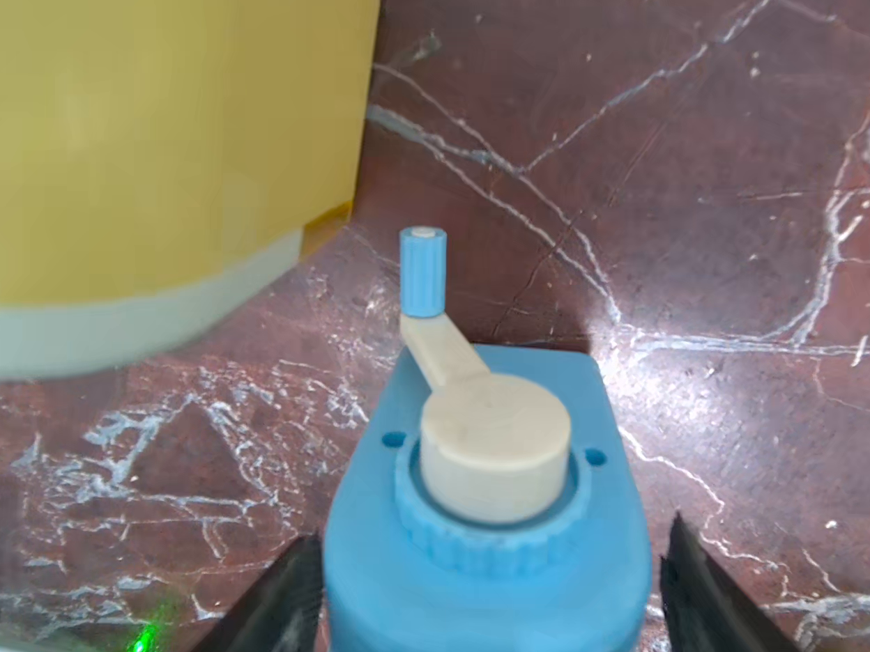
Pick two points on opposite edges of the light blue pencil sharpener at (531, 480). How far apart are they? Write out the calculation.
True span ≈ 5.3 cm
Opposite edges: (350, 466), (635, 489)
Span in the image = √((635 - 350)² + (489 - 466)²) = 286 px
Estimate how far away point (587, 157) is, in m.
0.121
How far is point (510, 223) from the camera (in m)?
0.127
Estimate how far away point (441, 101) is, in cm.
11.8
